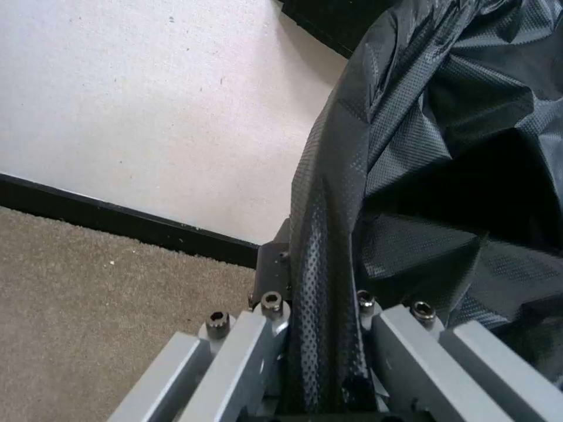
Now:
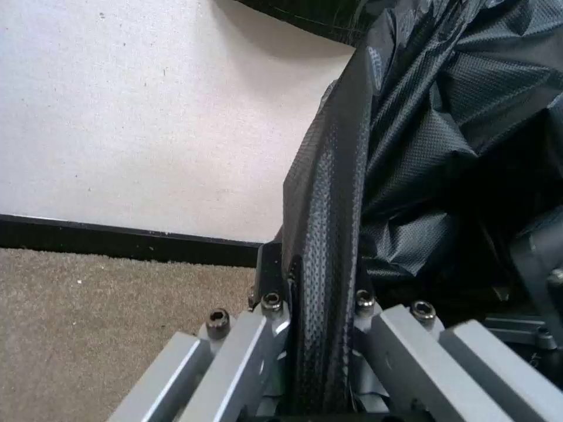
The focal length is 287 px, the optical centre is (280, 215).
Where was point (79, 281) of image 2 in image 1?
[112, 262]
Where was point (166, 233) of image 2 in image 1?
[197, 228]
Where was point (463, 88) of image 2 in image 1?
moved
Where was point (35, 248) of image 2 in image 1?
[72, 222]
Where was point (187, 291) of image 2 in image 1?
[212, 287]
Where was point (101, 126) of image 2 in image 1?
[152, 121]
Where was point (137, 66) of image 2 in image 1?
[196, 71]
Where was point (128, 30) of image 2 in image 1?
[193, 37]
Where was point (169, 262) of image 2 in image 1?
[196, 255]
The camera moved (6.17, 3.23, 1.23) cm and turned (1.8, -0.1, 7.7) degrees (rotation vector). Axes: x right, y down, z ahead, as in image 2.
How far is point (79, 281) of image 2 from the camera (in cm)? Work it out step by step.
Same point in image 1: (112, 262)
Lens distortion: small, but non-square pixels can throw off triangulation
Depth by eye ≈ 49.9 cm
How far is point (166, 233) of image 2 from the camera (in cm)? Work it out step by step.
Same point in image 1: (197, 228)
Lens distortion: small
Without the rotation = (197, 228) rotated by (-1.8, 0.1, -7.7) degrees = (200, 248)
Disparity in x = 200 - 166 = 34 px
Pixels from centre = 200 - 280 = -80 px
Depth = (focal length * move right - pixels from centre * move ahead) / disparity = (287 * 6.17 - (-80) * 1.23) / 34 = (1770.79 - (-98.4)) / 34 = 1869.19 / 34 = 55.0 cm
